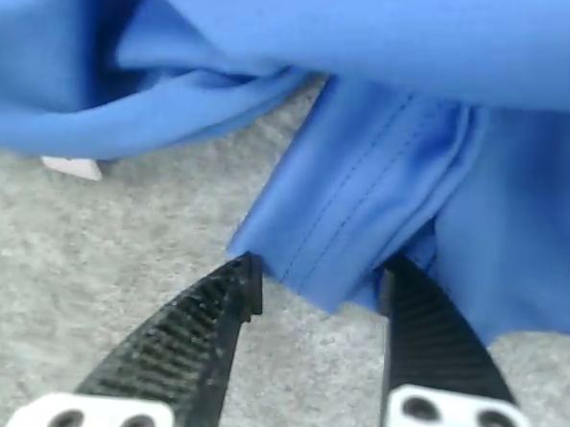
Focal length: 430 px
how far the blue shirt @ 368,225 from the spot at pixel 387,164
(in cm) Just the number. 1.7
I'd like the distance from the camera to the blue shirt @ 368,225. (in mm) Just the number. 114
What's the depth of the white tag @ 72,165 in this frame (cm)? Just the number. 11.8
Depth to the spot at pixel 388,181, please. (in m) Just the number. 0.111
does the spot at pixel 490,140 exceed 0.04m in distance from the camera Yes.
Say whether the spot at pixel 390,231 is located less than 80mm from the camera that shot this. No.
